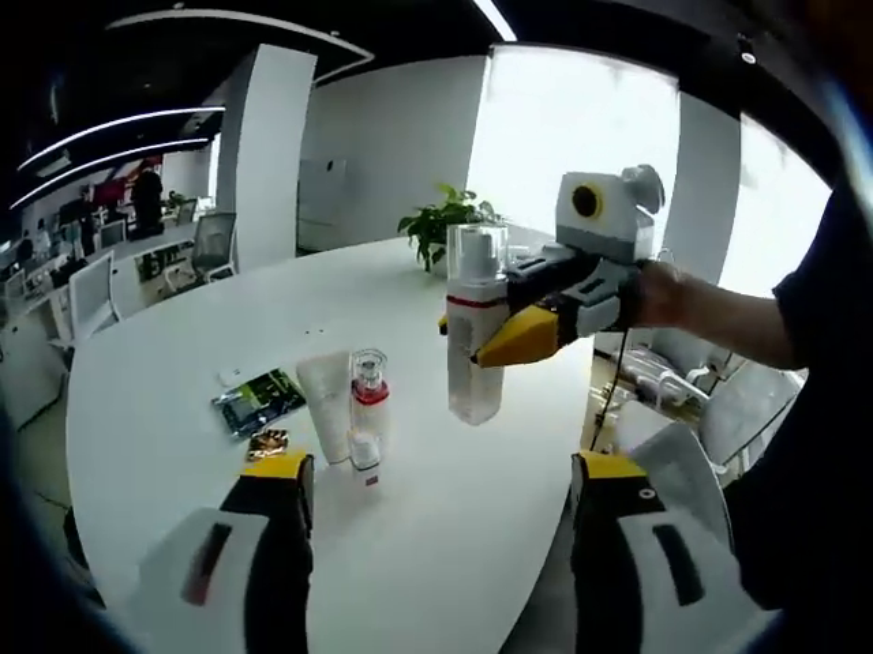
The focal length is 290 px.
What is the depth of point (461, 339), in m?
0.16
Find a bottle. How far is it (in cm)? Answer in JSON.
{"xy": [478, 309], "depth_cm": 14.9}
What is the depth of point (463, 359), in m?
0.16
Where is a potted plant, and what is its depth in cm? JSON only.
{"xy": [428, 225], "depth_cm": 101.5}
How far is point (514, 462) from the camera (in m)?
0.39
